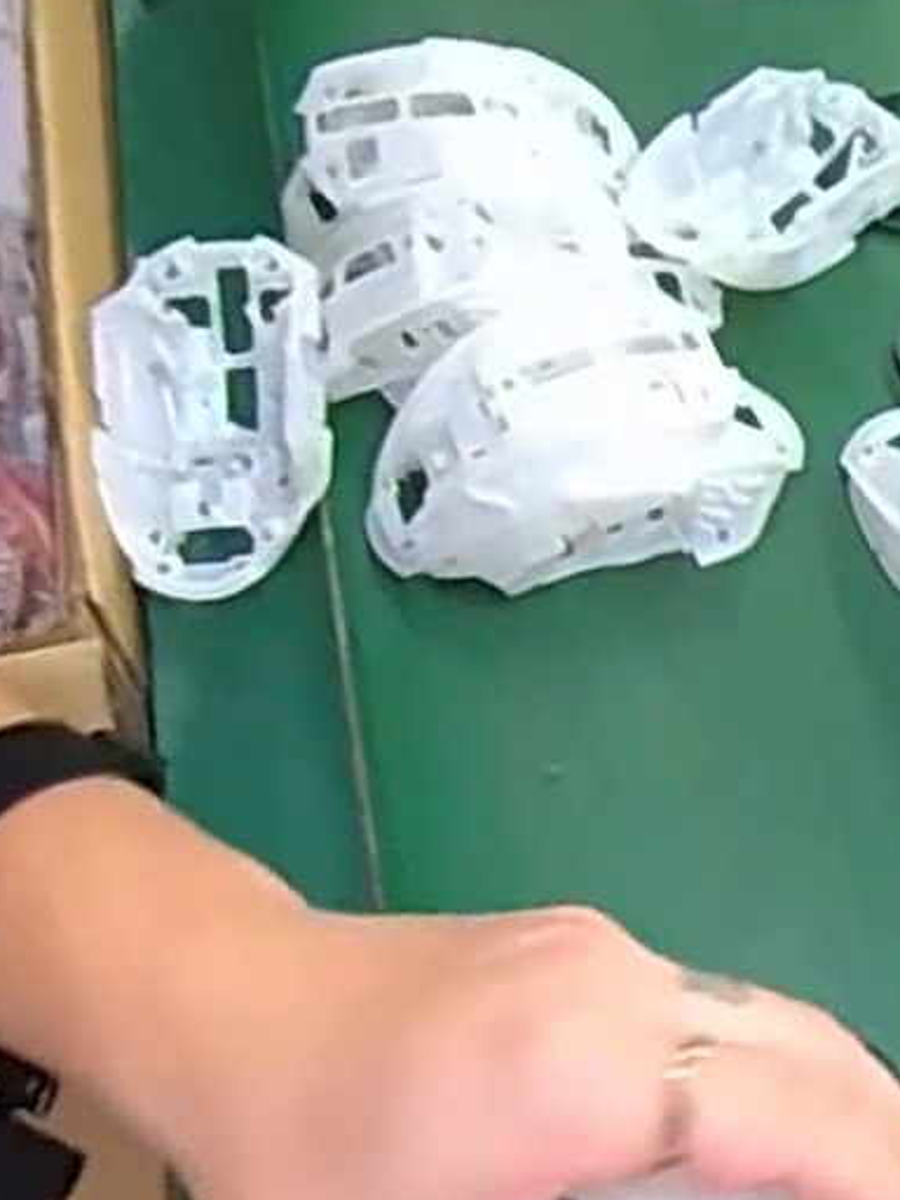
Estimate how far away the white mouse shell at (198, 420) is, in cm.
49.9
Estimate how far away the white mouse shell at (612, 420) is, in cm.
48.7
